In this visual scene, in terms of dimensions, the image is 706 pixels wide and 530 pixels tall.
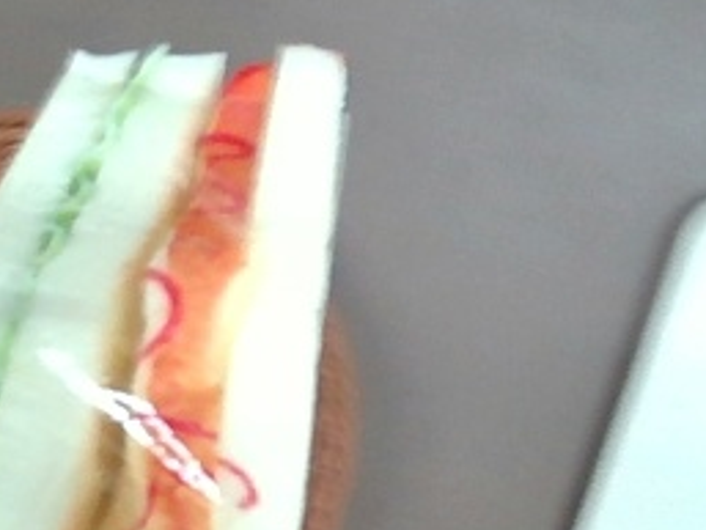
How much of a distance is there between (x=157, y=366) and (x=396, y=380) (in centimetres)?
42.2

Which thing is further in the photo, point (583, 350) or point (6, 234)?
point (583, 350)

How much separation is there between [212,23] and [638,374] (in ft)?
0.903

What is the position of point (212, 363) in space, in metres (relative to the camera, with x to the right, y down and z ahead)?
(-0.019, 0.013, 0.139)

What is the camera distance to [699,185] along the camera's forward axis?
1.827 feet

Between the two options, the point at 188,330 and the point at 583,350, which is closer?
the point at 188,330

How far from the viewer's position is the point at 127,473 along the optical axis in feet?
0.418

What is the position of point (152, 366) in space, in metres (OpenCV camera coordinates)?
(-0.026, 0.013, 0.136)

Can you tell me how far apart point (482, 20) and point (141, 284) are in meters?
0.418

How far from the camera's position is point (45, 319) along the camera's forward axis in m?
0.139

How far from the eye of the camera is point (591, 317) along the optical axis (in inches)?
22.02

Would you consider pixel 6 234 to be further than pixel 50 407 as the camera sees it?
Yes

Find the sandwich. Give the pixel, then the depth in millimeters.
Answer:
(108,498), 126 millimeters

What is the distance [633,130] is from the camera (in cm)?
55.1

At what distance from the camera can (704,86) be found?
55.2cm

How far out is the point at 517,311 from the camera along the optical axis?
0.555 metres

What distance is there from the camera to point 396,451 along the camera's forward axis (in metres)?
0.557
